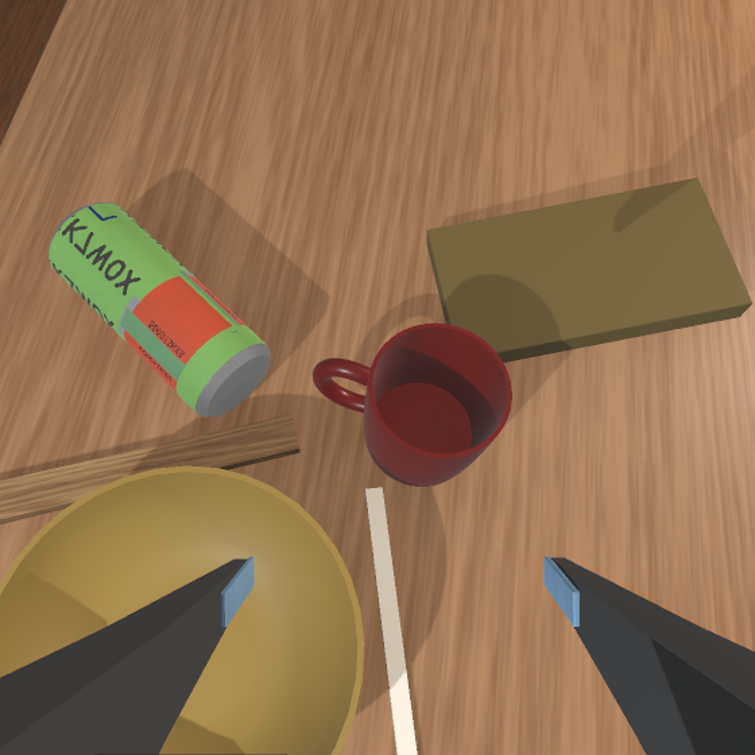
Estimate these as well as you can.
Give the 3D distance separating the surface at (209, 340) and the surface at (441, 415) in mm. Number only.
141
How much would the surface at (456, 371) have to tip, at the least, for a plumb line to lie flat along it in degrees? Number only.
3
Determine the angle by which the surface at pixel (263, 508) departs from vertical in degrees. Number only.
26
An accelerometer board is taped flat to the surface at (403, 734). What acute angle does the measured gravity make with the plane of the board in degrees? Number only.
89
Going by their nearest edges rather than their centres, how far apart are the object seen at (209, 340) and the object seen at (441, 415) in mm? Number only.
28
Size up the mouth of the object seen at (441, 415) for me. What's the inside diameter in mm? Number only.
67
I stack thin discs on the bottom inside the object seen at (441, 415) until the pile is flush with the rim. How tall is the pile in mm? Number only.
67
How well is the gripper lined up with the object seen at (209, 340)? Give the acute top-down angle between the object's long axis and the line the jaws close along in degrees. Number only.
43
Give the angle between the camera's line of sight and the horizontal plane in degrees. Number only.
66
